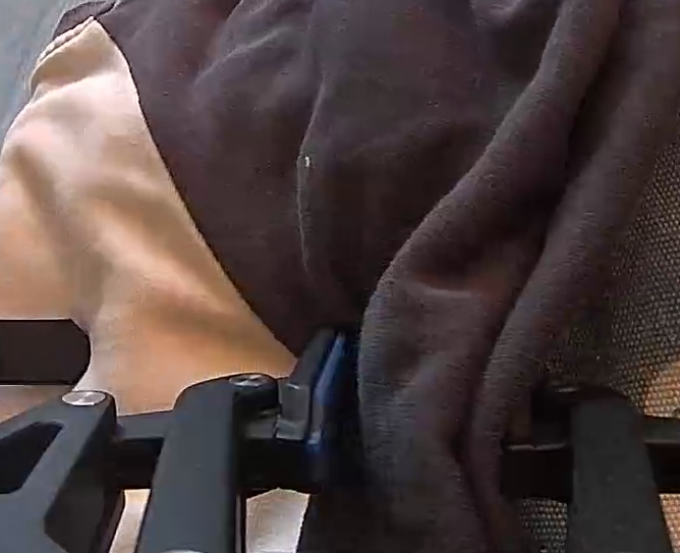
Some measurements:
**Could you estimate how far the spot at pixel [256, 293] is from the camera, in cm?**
Depth: 16.7 centimetres.

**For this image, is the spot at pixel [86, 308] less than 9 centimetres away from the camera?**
no

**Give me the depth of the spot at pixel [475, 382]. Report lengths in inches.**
About 4.6 inches.

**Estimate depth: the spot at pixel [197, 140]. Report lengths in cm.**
18.9 centimetres or so.

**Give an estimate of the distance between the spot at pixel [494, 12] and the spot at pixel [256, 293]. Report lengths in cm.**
That's roughly 8.2 centimetres.

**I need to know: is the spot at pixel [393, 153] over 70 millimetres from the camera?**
yes

